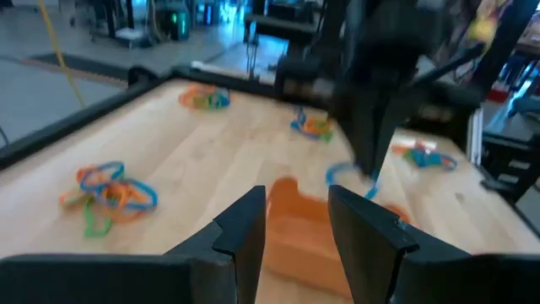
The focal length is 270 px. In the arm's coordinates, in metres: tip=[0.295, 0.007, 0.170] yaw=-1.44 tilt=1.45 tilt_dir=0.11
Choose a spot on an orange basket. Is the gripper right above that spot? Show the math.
Orange basket: at (300, 250)
Spot straight below the gripper: below the image
Error right in the image ≈ 0.033 m
Error up in the image ≈ 0.082 m
Image right, in the arm's axes = (cos(yaw), sin(yaw)) = (cos(-1.44), sin(-1.44)) = (0.130, -0.991)
Image up, in the arm's axes = (-sin(yaw), cos(yaw)) = (0.991, 0.130)
Move = error right × image right + error up × image up = 0.033 × (0.130, -0.991) + 0.082 × (0.991, 0.130) = (0.086, -0.022) m
New position = tip + move = (0.295, 0.007) + (0.086, -0.022) = (0.381, -0.015) m
Distance to move = √(0.086² + (-0.022)²) = 0.089 m
Lined up (within 0.02 m)? 0.089 ≥ 0.02, so no
